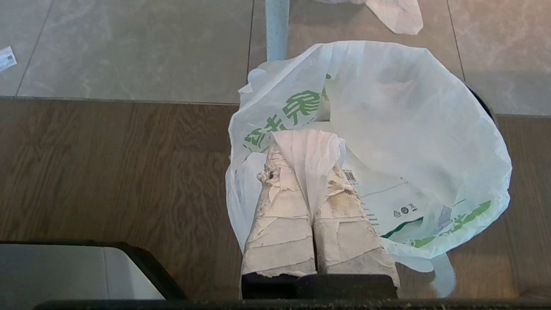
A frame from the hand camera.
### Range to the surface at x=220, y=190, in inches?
about 27.1 inches

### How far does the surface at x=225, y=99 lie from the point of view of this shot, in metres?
about 0.773 metres

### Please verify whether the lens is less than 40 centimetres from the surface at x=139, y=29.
nope

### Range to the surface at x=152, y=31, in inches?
about 33.5 inches

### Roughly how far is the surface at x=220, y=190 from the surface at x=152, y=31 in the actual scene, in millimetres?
about 542 millimetres

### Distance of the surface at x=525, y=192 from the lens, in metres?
about 0.718 metres

